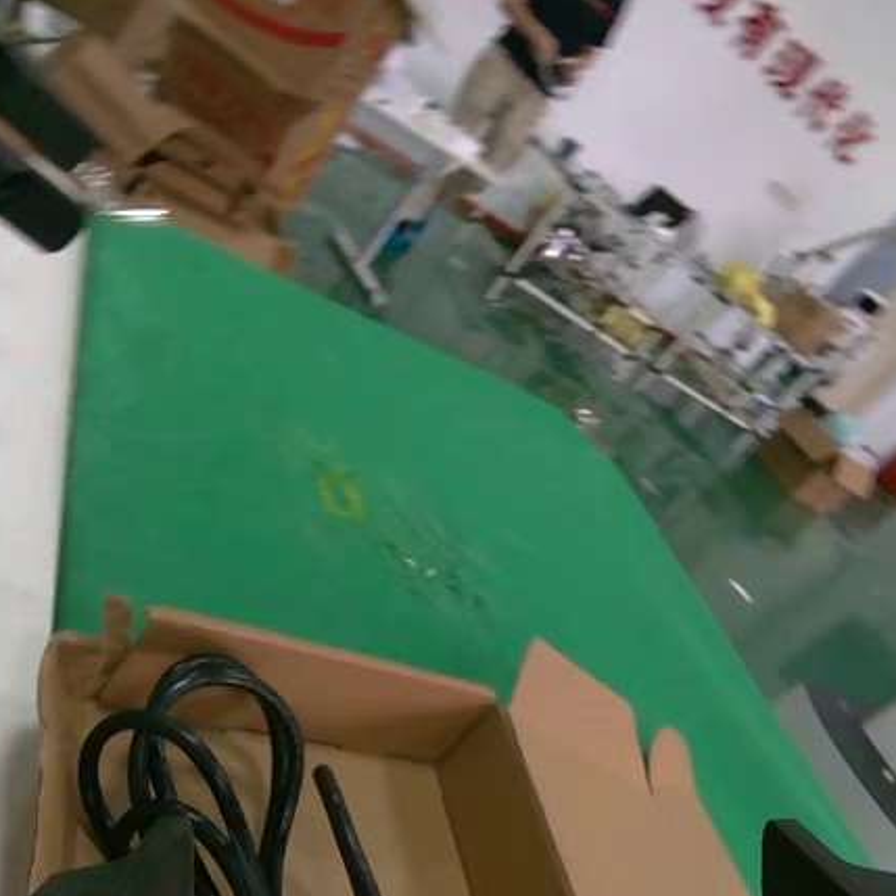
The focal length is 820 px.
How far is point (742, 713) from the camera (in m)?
0.656
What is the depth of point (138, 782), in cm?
27.1
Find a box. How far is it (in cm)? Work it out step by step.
Location: (821, 475)
Edges: (776, 435), (851, 498)
Size in the image = √((851 - 776)² + (498 - 435)²) = 98 px
Actual size ≈ 61.0 cm
Depth = focal length · actual size / size in the image = 820 · 61.0 / 98 = 510.4 cm
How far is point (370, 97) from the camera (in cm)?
263.7
